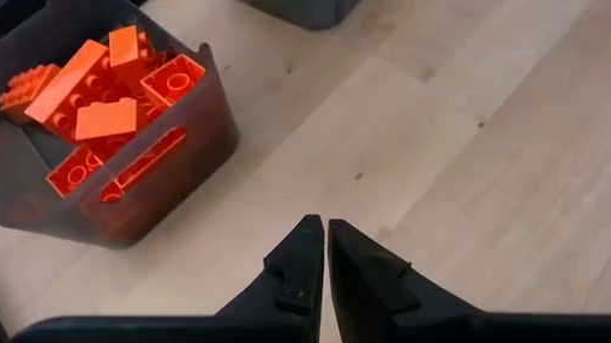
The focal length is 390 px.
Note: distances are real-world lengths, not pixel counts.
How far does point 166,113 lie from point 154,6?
0.686 ft

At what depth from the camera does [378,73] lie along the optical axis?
281mm

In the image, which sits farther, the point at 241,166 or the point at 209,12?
the point at 209,12

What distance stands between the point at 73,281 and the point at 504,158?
0.937ft

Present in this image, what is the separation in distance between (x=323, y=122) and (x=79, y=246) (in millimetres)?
188

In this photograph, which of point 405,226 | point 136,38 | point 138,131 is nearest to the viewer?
point 138,131

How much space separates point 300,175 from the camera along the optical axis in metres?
0.26

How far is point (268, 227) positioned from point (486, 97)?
0.543 feet

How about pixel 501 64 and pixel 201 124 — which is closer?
pixel 201 124

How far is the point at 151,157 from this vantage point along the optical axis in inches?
8.19

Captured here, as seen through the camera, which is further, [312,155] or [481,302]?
[312,155]

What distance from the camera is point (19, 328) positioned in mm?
240

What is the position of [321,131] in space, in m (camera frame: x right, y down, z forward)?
(0.010, -0.027, 0.268)

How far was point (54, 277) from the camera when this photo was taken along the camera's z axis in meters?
0.25

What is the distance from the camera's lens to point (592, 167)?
0.756ft

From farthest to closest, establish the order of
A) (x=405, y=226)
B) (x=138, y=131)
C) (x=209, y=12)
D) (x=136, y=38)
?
1. (x=209, y=12)
2. (x=136, y=38)
3. (x=405, y=226)
4. (x=138, y=131)

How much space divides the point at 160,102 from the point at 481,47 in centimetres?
22.0

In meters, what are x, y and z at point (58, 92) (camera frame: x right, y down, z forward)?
(-0.158, -0.050, 0.238)

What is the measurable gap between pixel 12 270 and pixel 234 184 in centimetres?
16.8

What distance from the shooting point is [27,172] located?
0.880ft

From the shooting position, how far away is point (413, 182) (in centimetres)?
24.2

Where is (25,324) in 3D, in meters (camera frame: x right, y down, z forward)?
(-0.182, 0.100, 0.241)

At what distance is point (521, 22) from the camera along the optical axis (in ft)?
0.93
